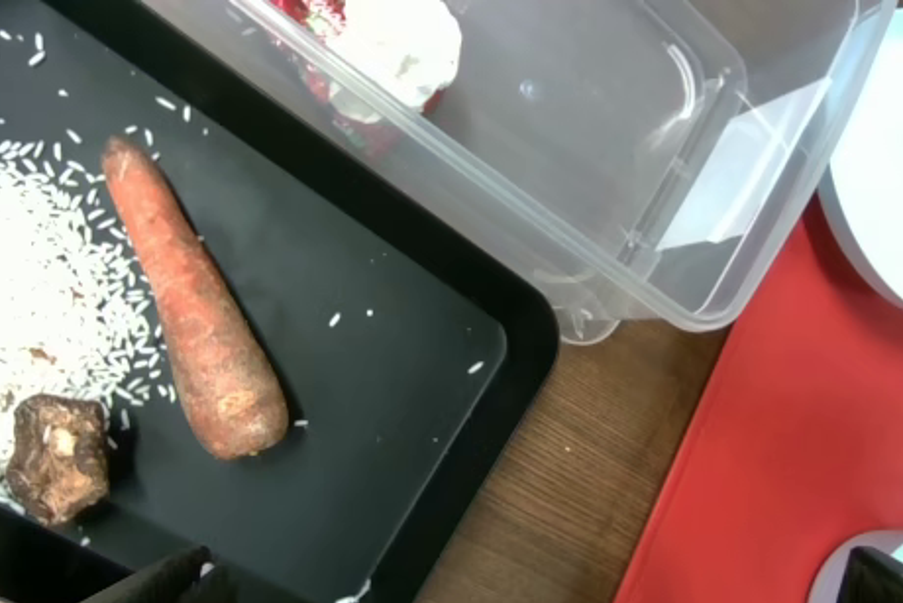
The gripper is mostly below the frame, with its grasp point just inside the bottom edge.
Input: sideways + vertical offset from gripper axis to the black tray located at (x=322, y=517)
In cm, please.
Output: left by 8.9; down by 10.9
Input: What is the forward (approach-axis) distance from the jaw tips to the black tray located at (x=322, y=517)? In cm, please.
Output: 14.1
